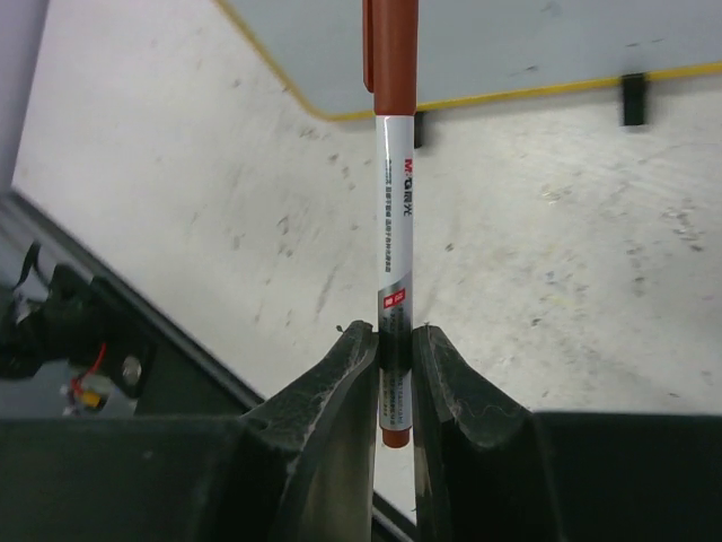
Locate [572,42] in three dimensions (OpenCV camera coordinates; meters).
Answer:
(0.110, -0.119, 0.244)

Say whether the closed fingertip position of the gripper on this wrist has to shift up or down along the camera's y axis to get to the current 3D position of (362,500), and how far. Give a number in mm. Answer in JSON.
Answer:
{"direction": "down", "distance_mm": 24}

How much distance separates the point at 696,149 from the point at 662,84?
42mm

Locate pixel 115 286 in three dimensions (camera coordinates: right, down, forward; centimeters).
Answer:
(-26.7, 1.7, 55.9)

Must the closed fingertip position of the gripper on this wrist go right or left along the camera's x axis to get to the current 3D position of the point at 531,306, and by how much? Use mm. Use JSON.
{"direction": "right", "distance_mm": 99}

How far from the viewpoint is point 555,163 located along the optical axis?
296 mm

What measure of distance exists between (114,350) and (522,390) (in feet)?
1.45

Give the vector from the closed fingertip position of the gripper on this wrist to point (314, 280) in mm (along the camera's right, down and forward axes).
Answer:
(-48, -10, 256)

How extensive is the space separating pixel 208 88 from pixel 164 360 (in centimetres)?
27.1

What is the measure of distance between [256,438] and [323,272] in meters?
0.36

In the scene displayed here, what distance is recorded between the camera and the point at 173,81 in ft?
1.65

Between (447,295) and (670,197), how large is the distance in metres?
0.15

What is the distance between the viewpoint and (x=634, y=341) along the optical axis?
0.27 meters

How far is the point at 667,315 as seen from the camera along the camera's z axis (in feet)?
0.86

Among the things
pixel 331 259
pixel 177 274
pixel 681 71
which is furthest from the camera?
pixel 177 274

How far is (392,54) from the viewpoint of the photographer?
0.12 m

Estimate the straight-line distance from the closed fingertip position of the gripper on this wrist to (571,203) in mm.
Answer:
195

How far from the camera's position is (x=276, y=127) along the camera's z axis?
426 millimetres

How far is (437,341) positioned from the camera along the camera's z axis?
0.387ft

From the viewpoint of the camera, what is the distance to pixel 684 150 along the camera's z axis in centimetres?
25.6

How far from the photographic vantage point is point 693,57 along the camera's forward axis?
22.9cm

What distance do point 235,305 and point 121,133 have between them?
0.25 m

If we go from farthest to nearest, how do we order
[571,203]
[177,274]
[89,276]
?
[89,276] → [177,274] → [571,203]

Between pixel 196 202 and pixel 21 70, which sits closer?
pixel 196 202

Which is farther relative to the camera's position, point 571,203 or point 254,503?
point 571,203

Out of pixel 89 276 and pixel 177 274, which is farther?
pixel 89 276

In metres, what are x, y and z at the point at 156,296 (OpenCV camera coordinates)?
(-0.209, 0.026, 0.523)
